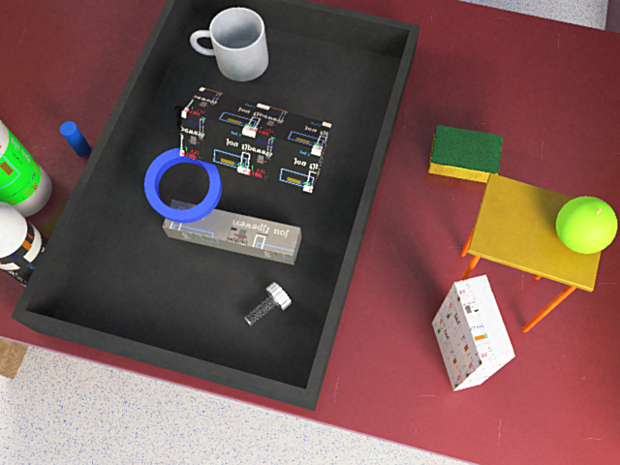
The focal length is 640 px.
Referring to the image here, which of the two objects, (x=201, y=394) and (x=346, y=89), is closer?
(x=346, y=89)

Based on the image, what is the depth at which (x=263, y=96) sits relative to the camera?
1.03 m

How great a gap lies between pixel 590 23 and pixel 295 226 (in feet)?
5.44

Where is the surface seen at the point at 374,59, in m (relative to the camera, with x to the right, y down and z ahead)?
(0.107, -0.288, 1.057)

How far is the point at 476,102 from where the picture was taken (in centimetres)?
102.2

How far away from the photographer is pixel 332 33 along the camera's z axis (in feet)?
3.45

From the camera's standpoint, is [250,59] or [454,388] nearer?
[454,388]

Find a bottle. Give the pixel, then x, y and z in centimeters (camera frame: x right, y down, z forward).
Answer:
(0, 234), at (-37.0, 0.3, 78.0)

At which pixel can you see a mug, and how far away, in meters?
(235, 36), 1.065 meters

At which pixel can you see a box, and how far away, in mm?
[254, 139], 843 mm

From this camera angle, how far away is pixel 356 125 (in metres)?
1.01

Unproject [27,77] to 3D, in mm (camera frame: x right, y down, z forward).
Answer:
(-462, -253, 1065)

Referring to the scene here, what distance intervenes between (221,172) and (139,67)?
7.89 inches

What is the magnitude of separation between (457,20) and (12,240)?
780mm

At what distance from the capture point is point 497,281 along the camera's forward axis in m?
0.90

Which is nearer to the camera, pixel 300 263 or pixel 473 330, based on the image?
pixel 473 330

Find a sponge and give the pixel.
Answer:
[465, 153]

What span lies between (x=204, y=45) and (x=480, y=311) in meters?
0.66

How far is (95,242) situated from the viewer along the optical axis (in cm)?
94.3

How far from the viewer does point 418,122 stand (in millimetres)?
1010

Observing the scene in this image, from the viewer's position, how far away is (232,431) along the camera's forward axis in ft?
5.33
